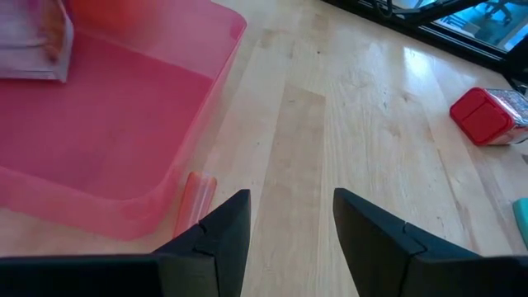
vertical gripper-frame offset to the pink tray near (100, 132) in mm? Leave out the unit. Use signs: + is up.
3
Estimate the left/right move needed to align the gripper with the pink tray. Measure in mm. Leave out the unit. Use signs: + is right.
-130
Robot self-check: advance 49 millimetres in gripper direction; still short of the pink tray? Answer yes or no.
yes
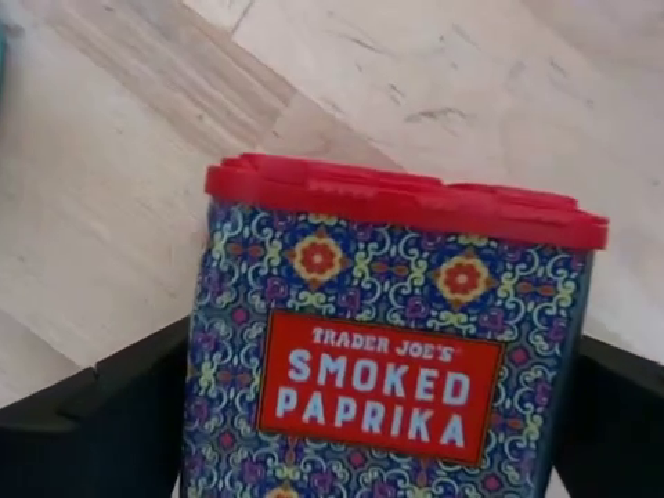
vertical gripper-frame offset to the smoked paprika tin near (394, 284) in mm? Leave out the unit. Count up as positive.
27
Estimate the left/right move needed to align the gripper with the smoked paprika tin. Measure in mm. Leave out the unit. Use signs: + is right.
2
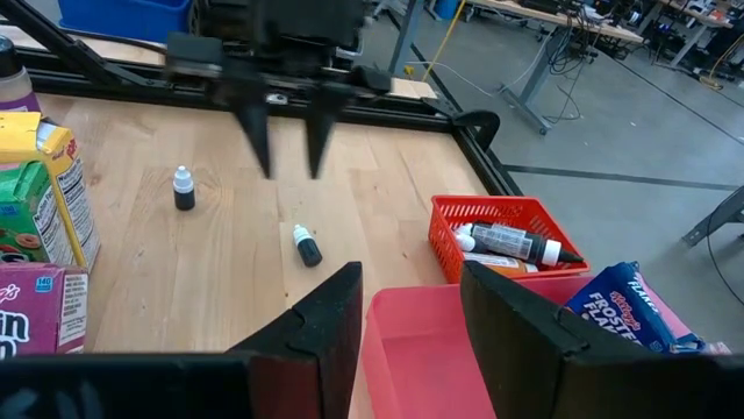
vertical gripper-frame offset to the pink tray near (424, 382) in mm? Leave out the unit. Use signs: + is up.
-192
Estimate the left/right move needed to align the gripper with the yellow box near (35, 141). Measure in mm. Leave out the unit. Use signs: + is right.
-221
